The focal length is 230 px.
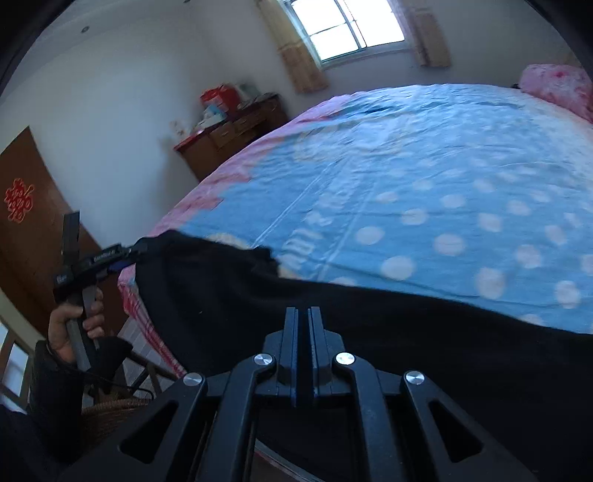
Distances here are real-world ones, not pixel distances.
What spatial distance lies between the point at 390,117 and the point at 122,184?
2.090 m

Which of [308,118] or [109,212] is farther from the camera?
[109,212]

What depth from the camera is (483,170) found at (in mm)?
253

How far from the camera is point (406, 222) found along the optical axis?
0.253 m

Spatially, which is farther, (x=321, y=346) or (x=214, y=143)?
(x=214, y=143)

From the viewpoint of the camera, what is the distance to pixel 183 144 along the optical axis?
176.0cm

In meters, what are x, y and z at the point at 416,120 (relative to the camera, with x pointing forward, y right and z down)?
(0.493, 0.331, -0.380)

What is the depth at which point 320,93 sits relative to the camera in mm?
1945

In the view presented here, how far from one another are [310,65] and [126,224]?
90.66 inches

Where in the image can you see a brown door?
(26, 230)

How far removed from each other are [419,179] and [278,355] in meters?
0.334

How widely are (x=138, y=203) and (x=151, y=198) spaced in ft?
0.477

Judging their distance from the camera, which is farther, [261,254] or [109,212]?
[109,212]

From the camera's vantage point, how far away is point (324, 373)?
73mm

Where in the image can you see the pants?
(371, 319)

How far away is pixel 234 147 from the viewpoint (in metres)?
1.812

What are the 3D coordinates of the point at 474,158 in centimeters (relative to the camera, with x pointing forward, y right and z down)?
(28.0, 30.9, -17.0)

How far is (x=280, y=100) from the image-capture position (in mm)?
2168

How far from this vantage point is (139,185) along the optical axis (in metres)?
1.652
